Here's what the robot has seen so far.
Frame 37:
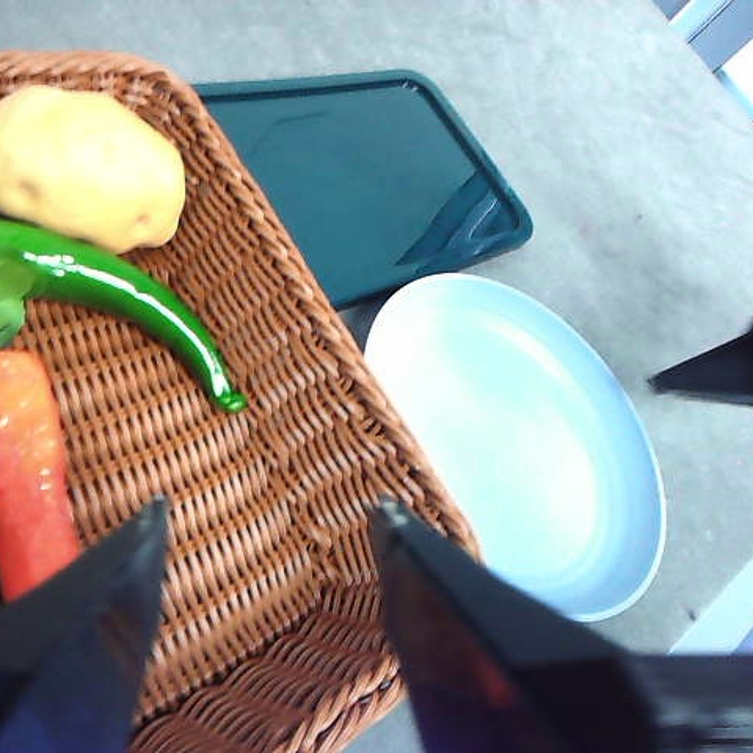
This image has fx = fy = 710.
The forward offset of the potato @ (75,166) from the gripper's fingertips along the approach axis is 0.182 m.
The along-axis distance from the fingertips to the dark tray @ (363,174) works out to 0.373 m.
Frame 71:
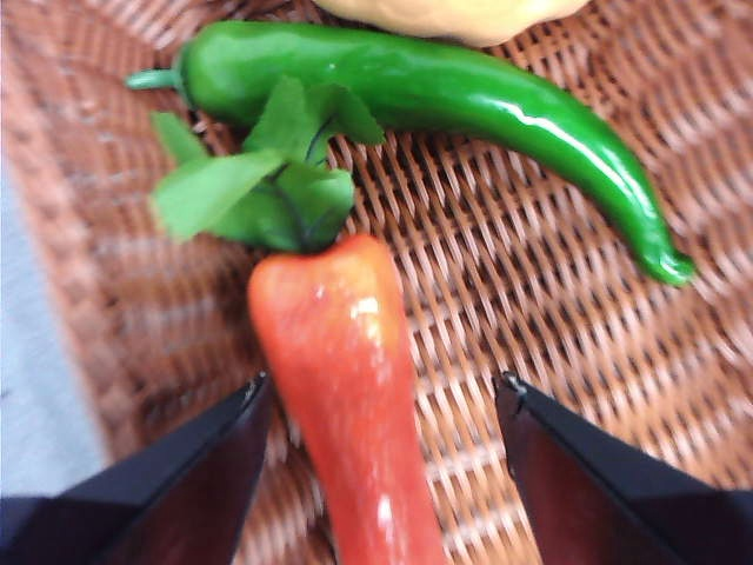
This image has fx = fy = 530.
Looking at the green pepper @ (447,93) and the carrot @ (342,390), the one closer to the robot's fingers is the carrot.
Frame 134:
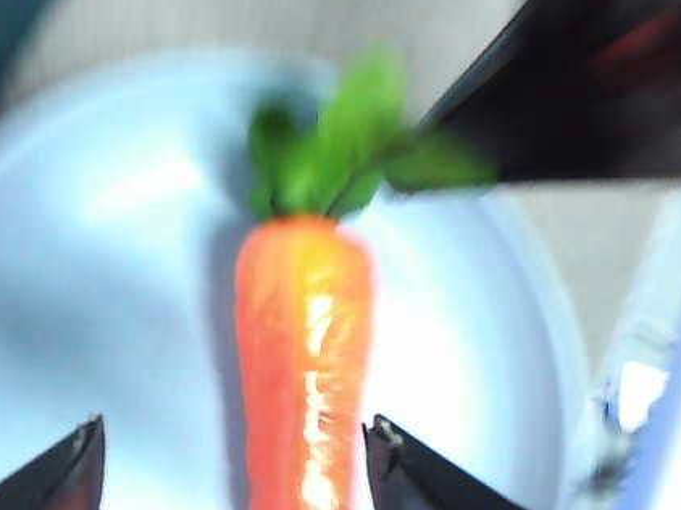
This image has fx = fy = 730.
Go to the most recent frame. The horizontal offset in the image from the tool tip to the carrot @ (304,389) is 0.019 m right.
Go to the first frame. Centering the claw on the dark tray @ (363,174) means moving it 0.060 m right and 0.032 m up.
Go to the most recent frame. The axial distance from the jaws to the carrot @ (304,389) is 0.075 m.
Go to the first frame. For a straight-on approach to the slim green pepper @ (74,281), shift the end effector 0.082 m left and 0.005 m up.
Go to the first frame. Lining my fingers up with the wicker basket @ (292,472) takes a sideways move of 0.009 m right.
